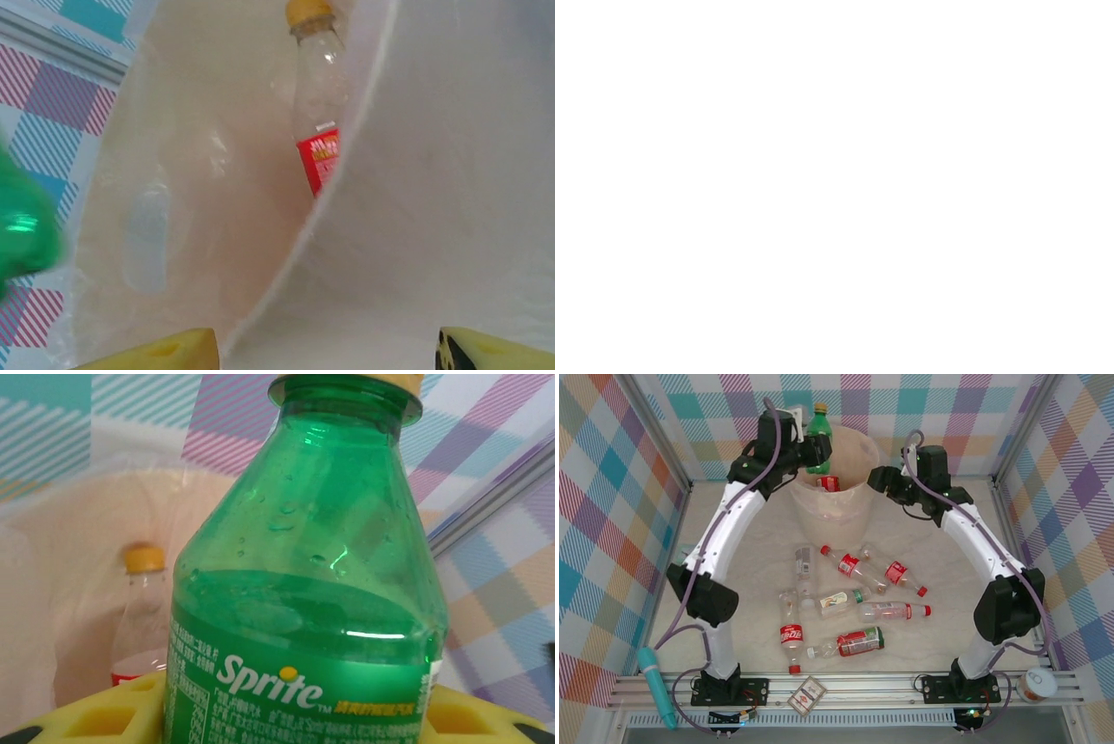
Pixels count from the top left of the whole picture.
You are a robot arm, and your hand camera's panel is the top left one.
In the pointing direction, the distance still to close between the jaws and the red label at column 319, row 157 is 0.175 metres.
